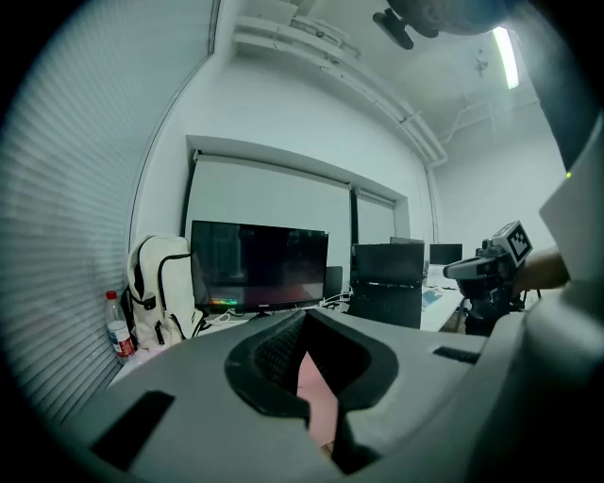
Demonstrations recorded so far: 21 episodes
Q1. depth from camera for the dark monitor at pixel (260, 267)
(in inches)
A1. 23.4 in

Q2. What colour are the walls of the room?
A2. White

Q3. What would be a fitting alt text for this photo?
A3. A fisheye view of a white-walled office with dark screens, a pale backpack and a bottle on the desks.

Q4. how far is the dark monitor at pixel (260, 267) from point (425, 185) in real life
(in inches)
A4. 113.0 in

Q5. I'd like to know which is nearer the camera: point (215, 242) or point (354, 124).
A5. Point (215, 242)

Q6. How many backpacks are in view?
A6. One

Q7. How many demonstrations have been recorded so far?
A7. 21 episodes

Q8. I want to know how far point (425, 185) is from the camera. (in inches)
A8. 76.1 in

